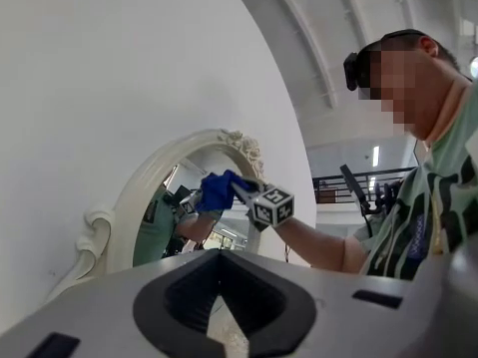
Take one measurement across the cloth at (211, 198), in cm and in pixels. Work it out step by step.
Real size ≈ 15.8 cm
Edge pixels: (198, 211), (237, 174)
Size in pixels = sqrt((237 - 198)^2 + (211 - 174)^2) = 54 px
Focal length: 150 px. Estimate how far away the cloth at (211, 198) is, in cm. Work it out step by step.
Depth = focal length * real size / size in pixels = 150 * 15.8 / 54 = 43.9 cm
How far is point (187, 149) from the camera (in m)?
0.364
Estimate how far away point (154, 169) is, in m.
0.304
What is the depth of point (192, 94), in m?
0.447
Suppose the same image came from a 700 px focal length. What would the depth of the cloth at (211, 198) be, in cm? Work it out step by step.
Depth = focal length * real size / size in pixels = 700 * 15.8 / 54 = 204.8 cm
